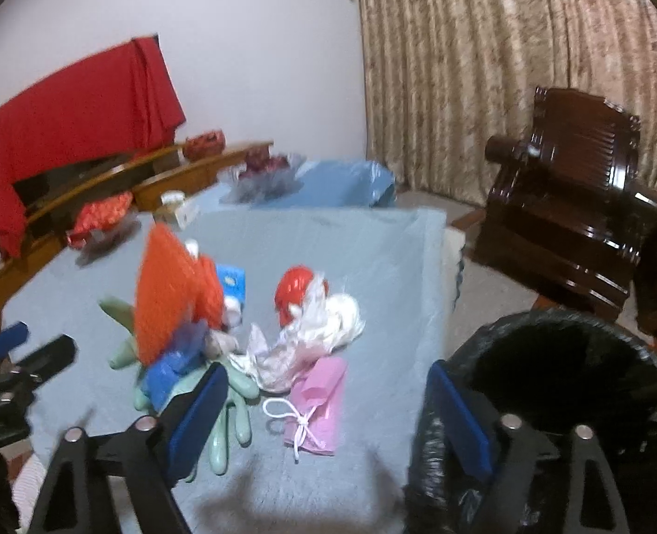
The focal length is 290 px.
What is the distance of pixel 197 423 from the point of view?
74mm

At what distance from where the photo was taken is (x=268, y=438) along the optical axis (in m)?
0.21

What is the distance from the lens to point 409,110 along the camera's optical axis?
204.9 centimetres

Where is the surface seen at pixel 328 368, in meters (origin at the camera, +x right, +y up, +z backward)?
(0.000, -0.085, -0.229)

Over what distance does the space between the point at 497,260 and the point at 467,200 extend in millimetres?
1001

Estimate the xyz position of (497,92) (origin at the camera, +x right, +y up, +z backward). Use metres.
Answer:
(1.166, 1.240, -1.465)

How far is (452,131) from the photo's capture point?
1.88 meters

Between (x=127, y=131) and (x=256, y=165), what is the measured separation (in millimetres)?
968

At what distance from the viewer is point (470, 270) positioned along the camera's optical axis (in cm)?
125.0

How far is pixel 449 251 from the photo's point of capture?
0.48 metres

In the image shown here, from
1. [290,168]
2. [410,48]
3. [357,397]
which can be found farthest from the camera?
[410,48]

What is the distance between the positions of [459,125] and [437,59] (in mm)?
567

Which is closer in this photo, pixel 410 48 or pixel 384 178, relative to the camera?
pixel 384 178

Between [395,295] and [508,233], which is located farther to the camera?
[508,233]

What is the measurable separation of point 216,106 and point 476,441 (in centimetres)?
202.7

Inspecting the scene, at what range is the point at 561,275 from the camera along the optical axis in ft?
2.97

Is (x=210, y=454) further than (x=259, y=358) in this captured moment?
No

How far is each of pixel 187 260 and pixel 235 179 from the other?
0.61 m

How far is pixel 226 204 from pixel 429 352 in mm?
719

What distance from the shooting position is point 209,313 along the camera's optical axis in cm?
29.7

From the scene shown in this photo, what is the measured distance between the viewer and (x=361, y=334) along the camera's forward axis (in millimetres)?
305

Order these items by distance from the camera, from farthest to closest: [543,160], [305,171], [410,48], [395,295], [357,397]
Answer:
[410,48]
[543,160]
[305,171]
[395,295]
[357,397]

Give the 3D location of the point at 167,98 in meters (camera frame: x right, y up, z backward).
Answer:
(-0.820, 0.888, -1.113)
